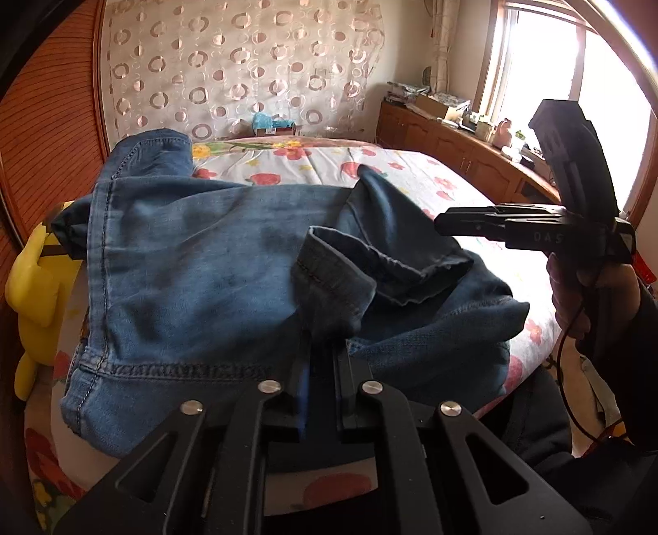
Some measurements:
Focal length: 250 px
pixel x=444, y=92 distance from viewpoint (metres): 1.49
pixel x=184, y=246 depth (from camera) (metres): 0.16
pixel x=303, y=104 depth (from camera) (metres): 1.67
